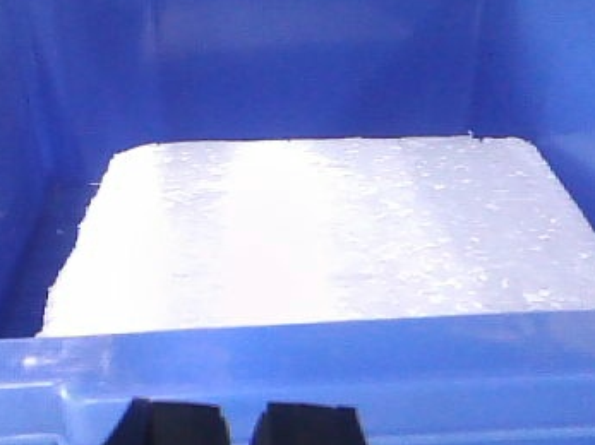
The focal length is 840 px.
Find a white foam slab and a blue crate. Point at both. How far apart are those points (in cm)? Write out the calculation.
White foam slab: at (338, 226), depth ≈ 40.0 cm
Blue crate: at (405, 399), depth ≈ 15.1 cm
Offset across the image ≈ 5.1 cm
Depth offset = 40.0 − 15.1 = 24.9 cm
Distance = √(offset across the image² + depth offset²) = √(5.1² + 24.9²) = 25.4 cm
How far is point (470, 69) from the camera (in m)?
0.587
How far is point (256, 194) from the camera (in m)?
0.437
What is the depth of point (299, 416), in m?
0.111
